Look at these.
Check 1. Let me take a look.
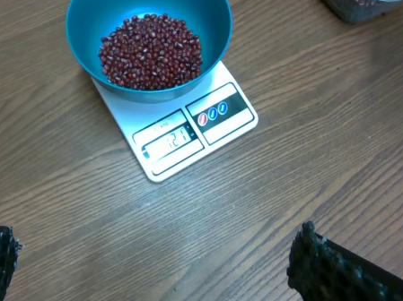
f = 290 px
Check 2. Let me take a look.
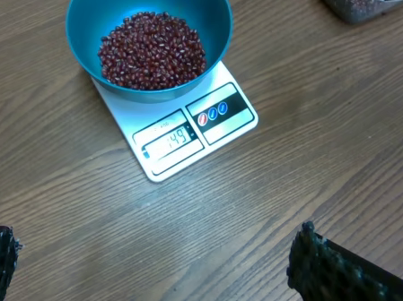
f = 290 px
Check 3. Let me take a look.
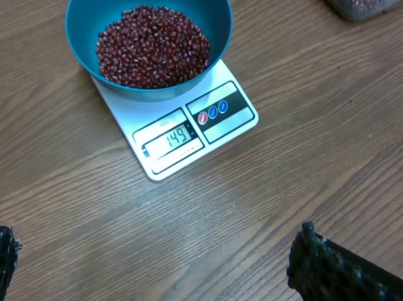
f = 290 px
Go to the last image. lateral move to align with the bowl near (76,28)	left by 86 millimeters
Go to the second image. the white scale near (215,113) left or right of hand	right
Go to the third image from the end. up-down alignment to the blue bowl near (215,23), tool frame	up by 46 millimeters
